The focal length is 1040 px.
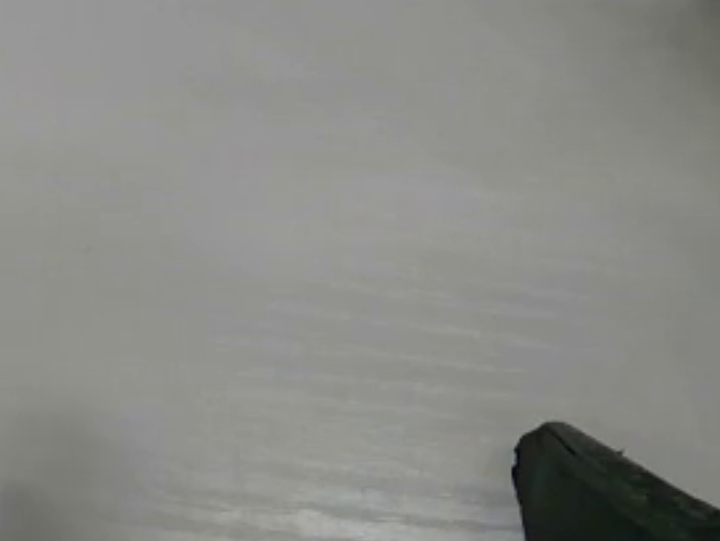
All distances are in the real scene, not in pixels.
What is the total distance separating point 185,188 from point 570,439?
7.8 centimetres

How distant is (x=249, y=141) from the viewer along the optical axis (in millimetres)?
180

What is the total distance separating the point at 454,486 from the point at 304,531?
0.02 m

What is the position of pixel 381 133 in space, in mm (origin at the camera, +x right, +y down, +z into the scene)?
(3, -23, 177)

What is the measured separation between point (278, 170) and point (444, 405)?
0.05 meters

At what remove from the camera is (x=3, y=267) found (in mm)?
175

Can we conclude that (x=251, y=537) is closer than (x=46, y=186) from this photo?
Yes

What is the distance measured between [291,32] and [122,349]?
0.213 ft

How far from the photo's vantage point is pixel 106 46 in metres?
0.19

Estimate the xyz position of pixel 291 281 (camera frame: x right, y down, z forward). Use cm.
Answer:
(-1.1, 0.2, 16.8)

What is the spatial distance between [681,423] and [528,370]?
23 mm

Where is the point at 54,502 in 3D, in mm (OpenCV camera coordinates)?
(-48, 37, 158)

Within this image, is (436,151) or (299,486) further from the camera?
(436,151)

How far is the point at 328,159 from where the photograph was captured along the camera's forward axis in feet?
0.58

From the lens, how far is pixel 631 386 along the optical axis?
0.509ft

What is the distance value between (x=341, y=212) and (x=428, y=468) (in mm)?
45

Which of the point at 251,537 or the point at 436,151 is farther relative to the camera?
the point at 436,151

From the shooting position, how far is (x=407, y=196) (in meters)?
0.17

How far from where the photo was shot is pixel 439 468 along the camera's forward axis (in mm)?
153

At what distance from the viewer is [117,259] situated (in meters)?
0.17

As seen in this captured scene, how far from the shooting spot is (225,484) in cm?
15.6
